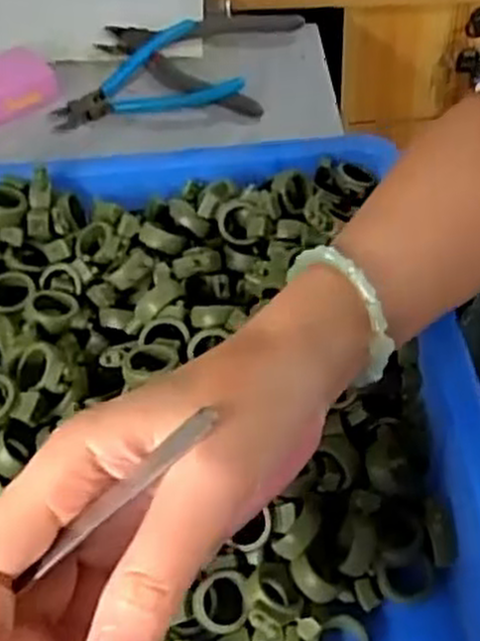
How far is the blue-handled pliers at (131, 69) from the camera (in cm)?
67.0
